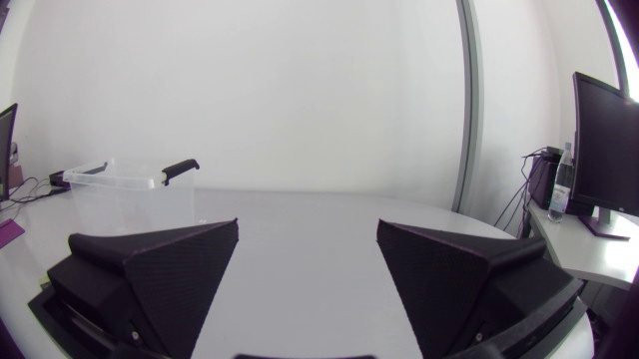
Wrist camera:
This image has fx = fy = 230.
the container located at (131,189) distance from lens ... 9 inches
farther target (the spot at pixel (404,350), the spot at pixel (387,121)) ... The spot at pixel (387,121)
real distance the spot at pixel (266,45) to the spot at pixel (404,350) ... 34 inches
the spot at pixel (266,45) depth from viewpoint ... 28 inches
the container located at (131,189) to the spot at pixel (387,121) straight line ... 31 inches
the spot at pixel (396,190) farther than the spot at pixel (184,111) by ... 4 inches
